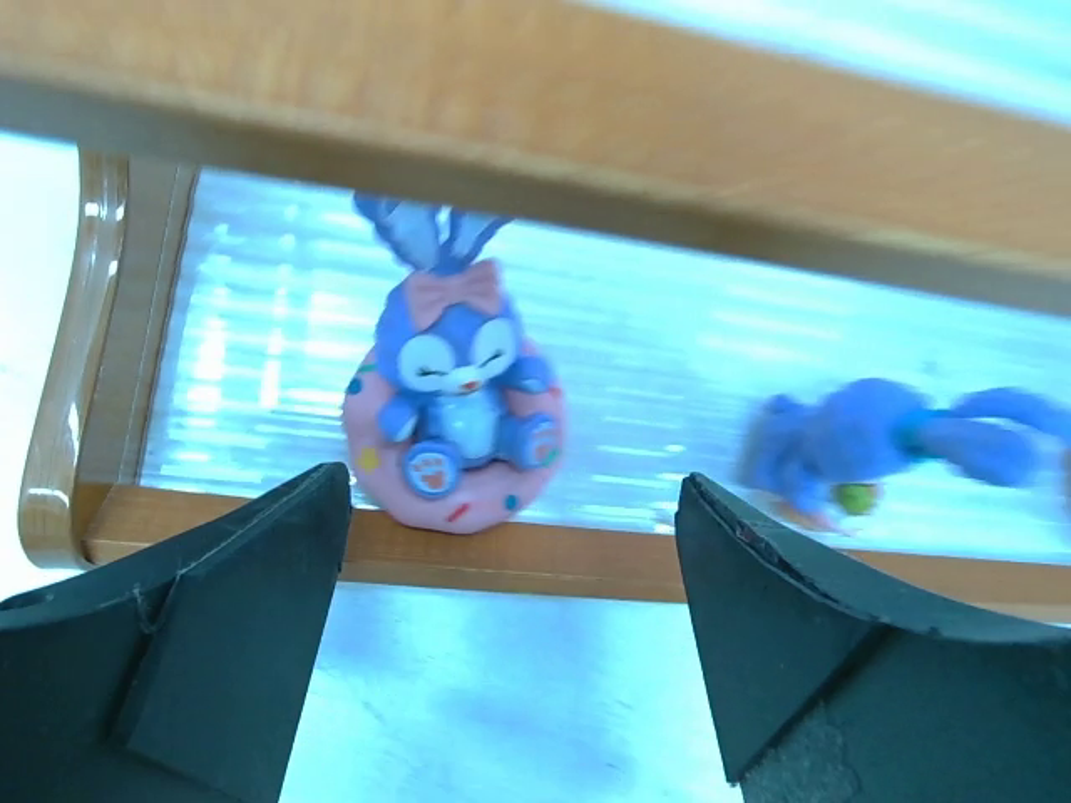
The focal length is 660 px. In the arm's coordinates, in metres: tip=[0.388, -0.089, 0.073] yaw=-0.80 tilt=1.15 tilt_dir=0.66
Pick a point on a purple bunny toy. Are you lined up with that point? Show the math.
Purple bunny toy: pixel (452, 355)
Spot straight below the gripper: (491, 496)
Gap right in the picture ~ -0.015 m
Gap up in the picture ~ 0.029 m
Picture right, in the arm's axes = (cos(yaw), sin(yaw)) = (cos(-0.80), sin(-0.80)) = (0.697, -0.717)
Picture up, in the arm's axes = (-sin(yaw), cos(yaw)) = (0.717, 0.697)
Move = gap right * picture right + gap up * picture up = -0.015 * (0.697, -0.717) + 0.029 * (0.717, 0.697) = (0.010, 0.031) m
New position = tip + move = (0.388, -0.089) + (0.010, 0.031) = (0.398, -0.058) m
Length of the move = sqrt(0.010**2 + 0.031**2) = 0.033 m
Lined up (within 0.02 m)? 0.033 >= 0.02, so no
